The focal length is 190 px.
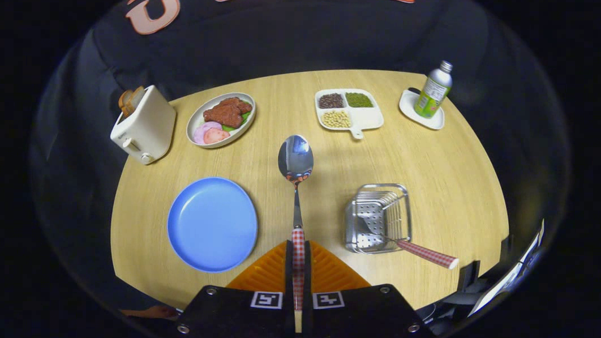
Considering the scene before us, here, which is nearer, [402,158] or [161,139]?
[402,158]

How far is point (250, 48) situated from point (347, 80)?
0.355m

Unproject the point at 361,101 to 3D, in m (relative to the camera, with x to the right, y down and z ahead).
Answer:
(0.154, -0.193, 0.418)

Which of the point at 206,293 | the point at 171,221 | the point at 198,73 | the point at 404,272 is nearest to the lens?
the point at 206,293

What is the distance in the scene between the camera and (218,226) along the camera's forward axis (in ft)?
1.009

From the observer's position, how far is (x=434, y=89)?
299 mm

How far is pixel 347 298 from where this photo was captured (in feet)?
0.198

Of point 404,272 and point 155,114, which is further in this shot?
point 155,114

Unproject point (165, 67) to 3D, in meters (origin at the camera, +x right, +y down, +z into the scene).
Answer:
(-0.560, -0.484, 0.496)

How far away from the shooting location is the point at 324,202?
321mm

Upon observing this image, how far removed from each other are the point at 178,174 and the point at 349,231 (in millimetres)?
402

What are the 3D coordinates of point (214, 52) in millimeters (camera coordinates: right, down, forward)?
(-310, -482, 485)

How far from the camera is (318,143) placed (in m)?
0.385

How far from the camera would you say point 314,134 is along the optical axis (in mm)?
399

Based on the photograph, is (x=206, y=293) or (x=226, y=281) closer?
(x=206, y=293)

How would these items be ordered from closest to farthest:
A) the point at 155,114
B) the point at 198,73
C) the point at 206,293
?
1. the point at 206,293
2. the point at 155,114
3. the point at 198,73

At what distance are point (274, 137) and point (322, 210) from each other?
21.1 centimetres

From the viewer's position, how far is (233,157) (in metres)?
0.392

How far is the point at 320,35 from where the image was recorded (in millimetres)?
455

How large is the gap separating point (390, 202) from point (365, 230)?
65mm

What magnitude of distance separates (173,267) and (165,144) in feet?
1.174

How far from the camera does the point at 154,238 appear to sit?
30.1 cm

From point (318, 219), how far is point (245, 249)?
0.139 metres
